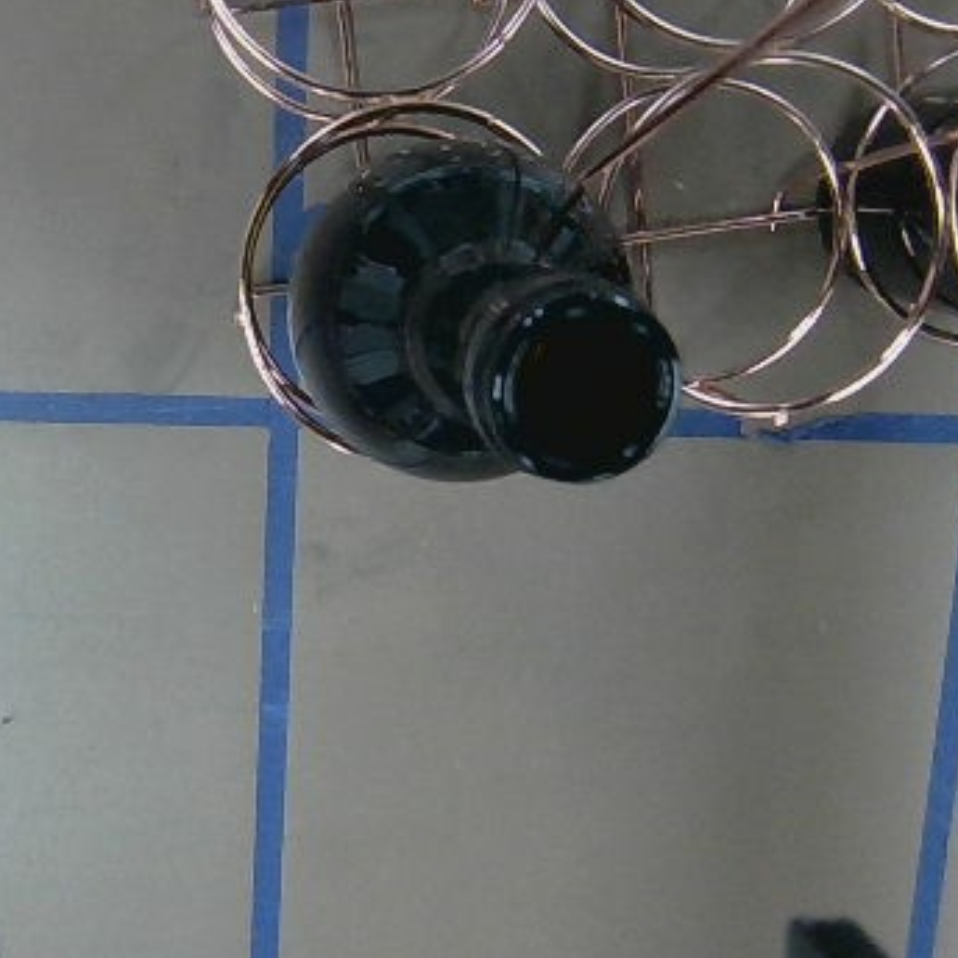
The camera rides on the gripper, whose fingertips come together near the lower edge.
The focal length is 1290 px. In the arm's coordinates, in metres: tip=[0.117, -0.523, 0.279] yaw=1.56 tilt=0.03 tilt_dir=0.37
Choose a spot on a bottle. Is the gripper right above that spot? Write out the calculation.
Bottle: pixel (469, 332)
Where the gripper would land: (317, 555)
Gap right in the image: about 0.018 m
Gap up in the image: about 0.076 m
Image right, in the arm's axes = (cos(yaw), sin(yaw)) = (cos(1.56), sin(1.56)) = (0.011, 1.000)
Image up, in the arm's axes = (-sin(yaw), cos(yaw)) = (-1.000, 0.011)
Move = gap right * image right + gap up * image up = 0.018 * (0.011, 1.000) + 0.076 * (-1.000, 0.011) = (-0.076, 0.019) m
Target = tip + move = (0.117, -0.523) + (-0.076, 0.019) = (0.041, -0.504) m
Distance to move = sqrt((-0.076)^2 + 0.019^2) = 0.078 m
Lined up (within 0.02 m)? 0.078 >= 0.02, so no
